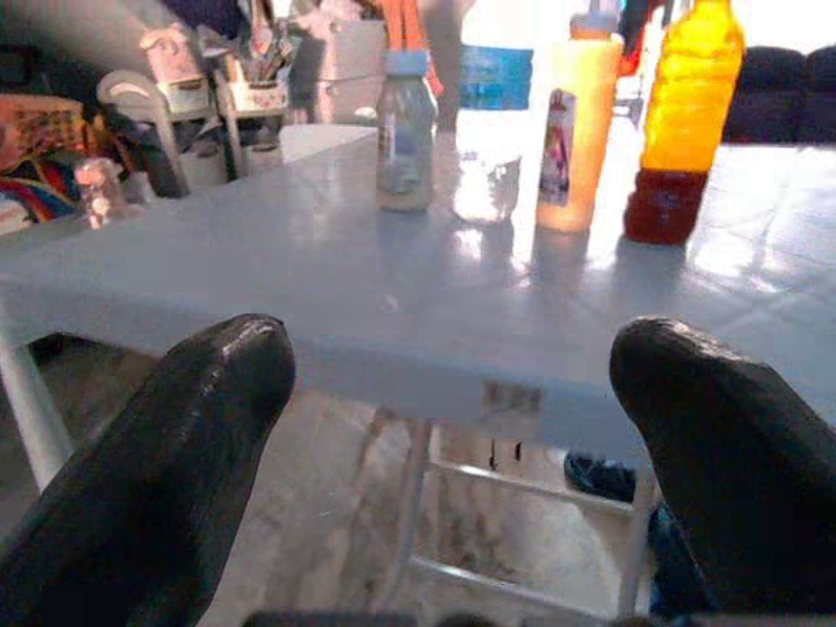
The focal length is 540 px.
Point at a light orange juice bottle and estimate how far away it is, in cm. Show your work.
Pixel: (578, 118)
Opposite edges: (559, 230), (589, 27)
Apparent size = √((589 - 559)² + (230 - 27)²) = 205 px
Actual size ≈ 14.9 cm
Distance from the camera = focal length × actual size / apparent size = 540 × 14.9 / 205 = 39.2 cm
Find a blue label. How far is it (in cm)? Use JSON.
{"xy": [495, 81], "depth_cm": 40.6}
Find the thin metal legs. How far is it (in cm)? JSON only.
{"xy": [414, 494], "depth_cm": 85.9}
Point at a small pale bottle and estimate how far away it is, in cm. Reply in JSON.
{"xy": [406, 131], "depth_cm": 45.3}
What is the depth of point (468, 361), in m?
0.26
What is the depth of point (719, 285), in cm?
34.8
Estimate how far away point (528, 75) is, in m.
0.41
